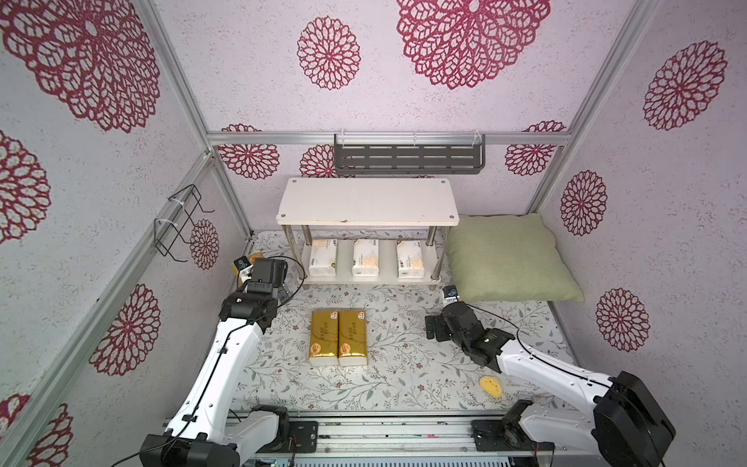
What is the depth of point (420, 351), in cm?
90.6
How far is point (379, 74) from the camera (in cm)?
82.5
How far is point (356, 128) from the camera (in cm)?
94.2
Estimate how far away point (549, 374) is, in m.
0.503
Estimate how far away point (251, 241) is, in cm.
124.2
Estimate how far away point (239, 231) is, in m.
1.232
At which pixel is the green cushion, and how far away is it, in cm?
(494, 258), 98.2 cm
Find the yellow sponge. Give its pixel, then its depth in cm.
(492, 385), 82.0 cm
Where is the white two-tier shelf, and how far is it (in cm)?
(350, 231), 124.9 cm
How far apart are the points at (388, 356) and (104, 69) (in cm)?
97.2
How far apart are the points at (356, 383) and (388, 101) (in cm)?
85.0
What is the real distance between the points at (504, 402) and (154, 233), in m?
1.025
